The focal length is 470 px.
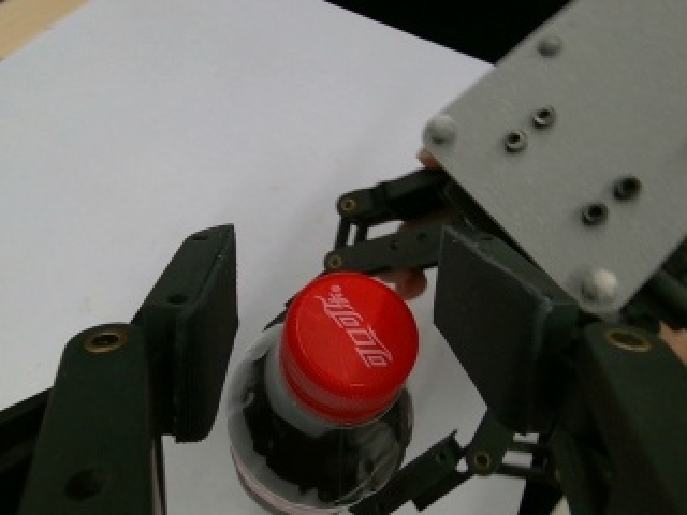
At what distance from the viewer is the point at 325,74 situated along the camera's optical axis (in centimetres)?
42.2

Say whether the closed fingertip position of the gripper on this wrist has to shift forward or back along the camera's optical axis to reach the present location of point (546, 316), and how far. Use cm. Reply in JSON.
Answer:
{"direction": "back", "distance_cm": 3.6}

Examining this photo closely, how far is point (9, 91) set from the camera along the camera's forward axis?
0.348m

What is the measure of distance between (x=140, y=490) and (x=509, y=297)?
0.065 m

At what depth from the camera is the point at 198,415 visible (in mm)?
78

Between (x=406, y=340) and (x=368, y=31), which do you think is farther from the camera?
(x=368, y=31)

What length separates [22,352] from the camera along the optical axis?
0.255 m

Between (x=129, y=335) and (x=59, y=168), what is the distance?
0.316m

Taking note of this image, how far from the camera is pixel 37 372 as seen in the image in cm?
25.1

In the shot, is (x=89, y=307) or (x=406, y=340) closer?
(x=406, y=340)

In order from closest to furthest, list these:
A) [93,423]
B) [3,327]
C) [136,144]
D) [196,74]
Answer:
[93,423] → [3,327] → [136,144] → [196,74]

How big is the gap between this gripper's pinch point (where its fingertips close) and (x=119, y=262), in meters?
0.235

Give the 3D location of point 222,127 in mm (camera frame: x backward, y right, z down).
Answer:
(-368, -98, -105)

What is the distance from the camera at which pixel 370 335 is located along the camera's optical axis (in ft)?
0.306

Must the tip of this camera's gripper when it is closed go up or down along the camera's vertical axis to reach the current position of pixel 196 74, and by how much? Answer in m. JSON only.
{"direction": "up", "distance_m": 0.166}

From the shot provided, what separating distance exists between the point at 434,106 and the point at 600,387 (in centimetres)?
39.1

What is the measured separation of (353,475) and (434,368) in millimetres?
181

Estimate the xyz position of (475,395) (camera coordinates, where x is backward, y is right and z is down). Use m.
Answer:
(-0.293, 0.080, 0.085)

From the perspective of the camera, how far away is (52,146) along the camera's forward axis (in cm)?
33.0

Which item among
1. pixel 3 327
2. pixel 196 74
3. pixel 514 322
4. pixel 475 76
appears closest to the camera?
pixel 514 322

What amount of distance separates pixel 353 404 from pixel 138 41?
42.7 centimetres

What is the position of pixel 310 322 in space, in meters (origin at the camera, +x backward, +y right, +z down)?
(-0.092, -0.007, 0.013)

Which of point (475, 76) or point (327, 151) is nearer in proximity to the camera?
point (327, 151)

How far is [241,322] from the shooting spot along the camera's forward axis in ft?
0.950

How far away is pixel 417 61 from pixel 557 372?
16.96 inches

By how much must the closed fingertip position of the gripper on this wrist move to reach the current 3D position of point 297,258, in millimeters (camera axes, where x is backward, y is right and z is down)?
(-206, -34, -6)

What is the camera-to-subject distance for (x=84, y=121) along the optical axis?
0.347 meters
